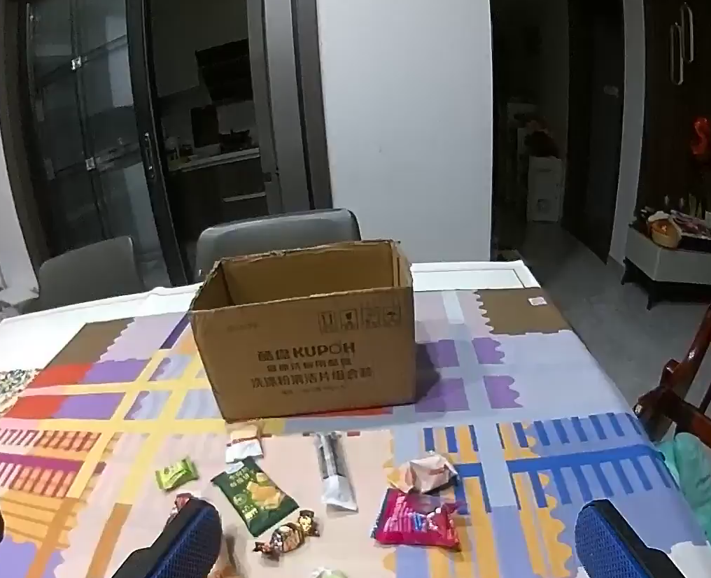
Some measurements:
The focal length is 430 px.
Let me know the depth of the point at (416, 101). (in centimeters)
143.8 cm
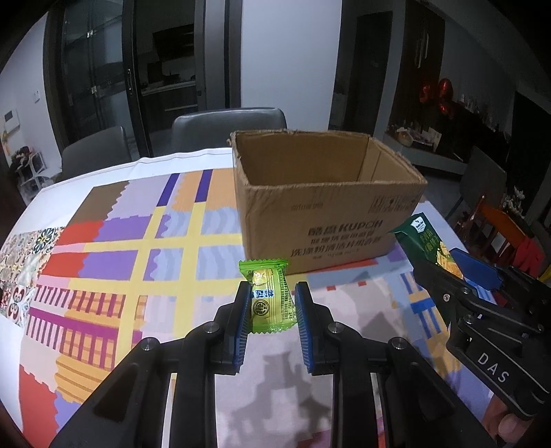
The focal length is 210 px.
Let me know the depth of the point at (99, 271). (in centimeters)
27.2 cm
